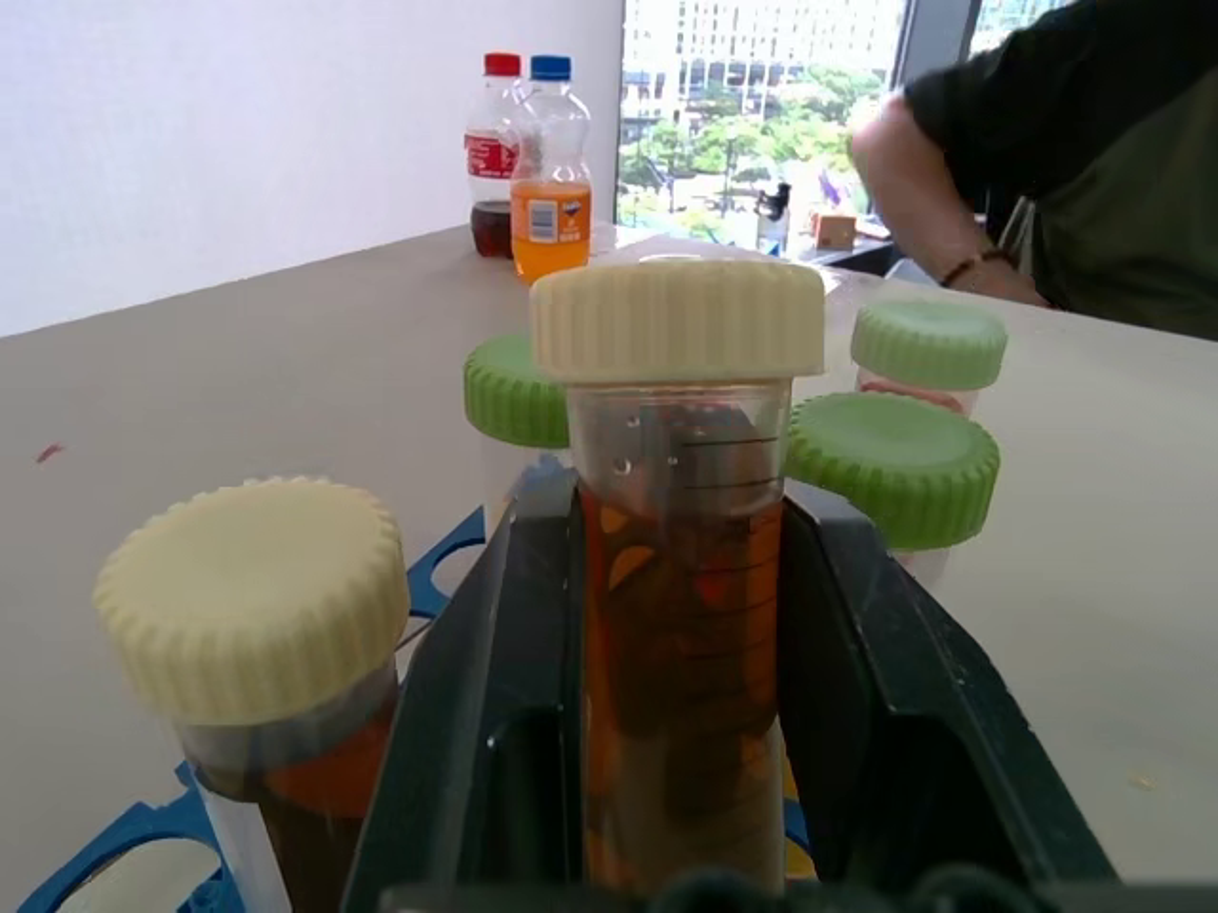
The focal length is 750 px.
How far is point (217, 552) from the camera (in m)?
0.101
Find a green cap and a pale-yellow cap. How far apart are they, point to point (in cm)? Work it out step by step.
Green cap: at (923, 343), depth ≈ 19.8 cm
Pale-yellow cap: at (255, 598), depth ≈ 9.3 cm
Difference in the image plane ≈ 13.6 cm
Depth difference = 19.8 - 9.3 = 10.5 cm
Total distance = √(difference in the image plane² + depth difference²) = √(13.6² + 10.5²) = 17.2 cm
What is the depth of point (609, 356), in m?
0.076
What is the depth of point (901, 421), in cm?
16.1
